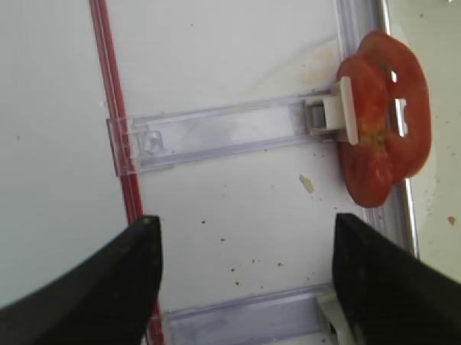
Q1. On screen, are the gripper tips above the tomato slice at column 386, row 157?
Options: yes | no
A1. no

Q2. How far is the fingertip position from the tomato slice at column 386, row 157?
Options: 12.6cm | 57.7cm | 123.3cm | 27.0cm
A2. 12.6cm

